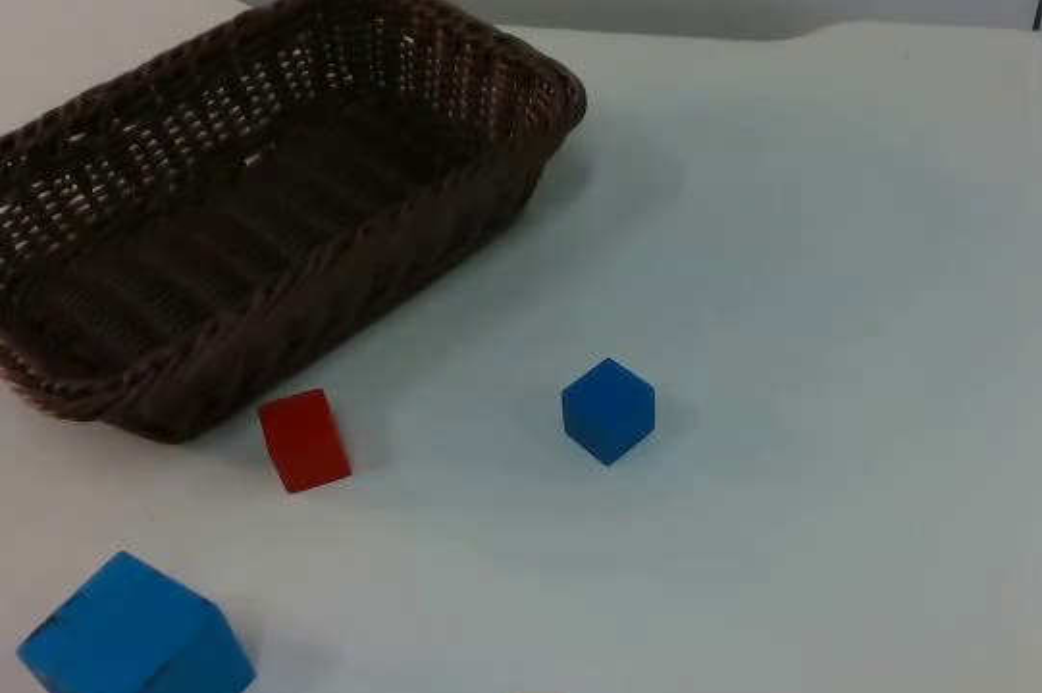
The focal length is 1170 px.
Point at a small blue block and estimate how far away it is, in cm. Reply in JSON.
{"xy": [611, 410], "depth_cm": 48.9}
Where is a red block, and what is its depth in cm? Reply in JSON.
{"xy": [305, 439], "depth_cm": 48.7}
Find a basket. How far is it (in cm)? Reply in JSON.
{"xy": [253, 181], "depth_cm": 63.4}
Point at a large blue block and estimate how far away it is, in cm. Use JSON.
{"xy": [135, 663], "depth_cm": 39.6}
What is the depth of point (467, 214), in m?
0.55
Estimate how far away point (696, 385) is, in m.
0.53
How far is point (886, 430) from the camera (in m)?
0.51
